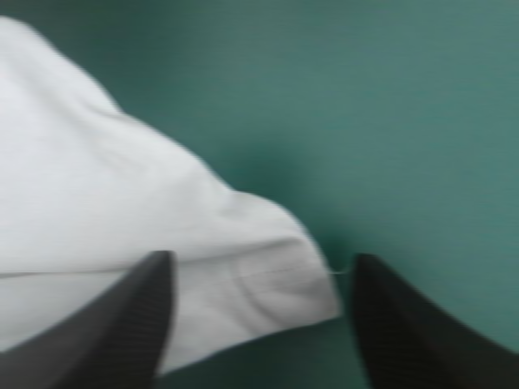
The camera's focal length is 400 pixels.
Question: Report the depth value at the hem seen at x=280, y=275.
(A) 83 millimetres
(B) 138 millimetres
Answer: B

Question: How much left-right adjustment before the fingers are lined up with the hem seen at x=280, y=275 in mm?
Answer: right by 6 millimetres

